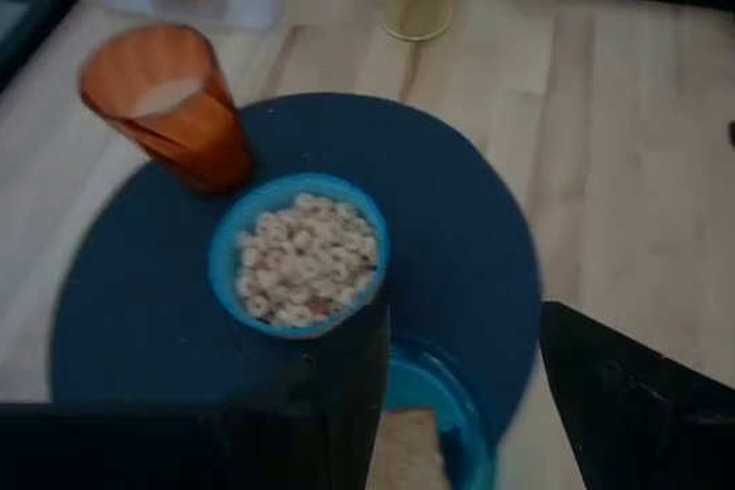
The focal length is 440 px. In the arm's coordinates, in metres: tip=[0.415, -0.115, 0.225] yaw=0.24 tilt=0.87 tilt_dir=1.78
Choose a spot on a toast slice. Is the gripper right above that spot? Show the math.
Toast slice: at (404, 453)
Going straight down, the gripper lands at: (437, 435)
Error right in the picture ≈ -0.021 m
Error up in the picture ≈ -0.011 m
Picture right, in the arm's axes = (cos(yaw), sin(yaw)) = (cos(0.24), sin(0.24)) = (0.971, 0.238)
Picture up, in the arm's axes = (-sin(yaw), cos(yaw)) = (-0.238, 0.971)
Move = error right × picture right + error up × picture up = -0.021 × (0.971, 0.238) + (-0.011) × (-0.238, 0.971) = (-0.018, -0.016) m
Target = tip + move = (0.415, -0.115) + (-0.018, -0.016) = (0.397, -0.131) m
Distance to move = √((-0.018)² + (-0.016)²) = 0.024 m
Lined up (within 0.02 m)? 0.024 ≥ 0.02, so no
